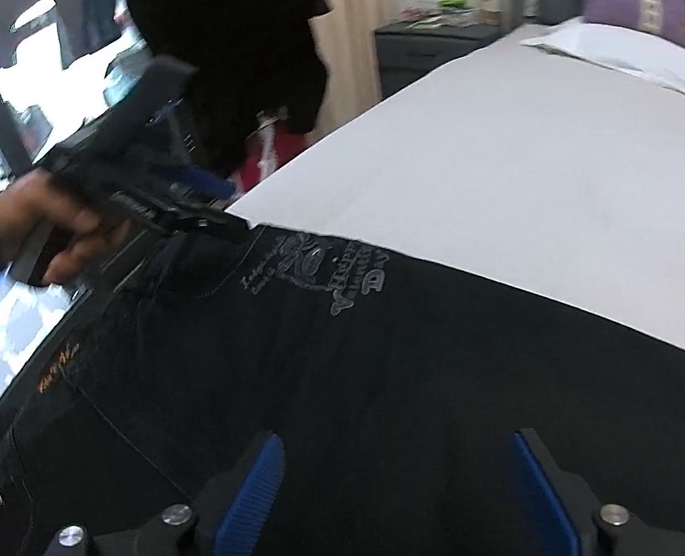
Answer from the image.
<question>Which is farther out, the surface at [398, 302] or the surface at [460, 106]?</question>
<answer>the surface at [460, 106]</answer>
<question>How far is the surface at [217, 5] beyond the surface at [441, 437] as seen from the camera (inches)?</question>
<answer>approximately 30.5 inches</answer>
<question>How much further away from here is the surface at [636, 79] than the surface at [93, 420] (inches)?</question>
<answer>approximately 21.4 inches</answer>
<question>Could you tell me how far apart the surface at [93, 420] and the surface at [636, 79] really are (inches)?</question>
<answer>approximately 48.7 inches</answer>
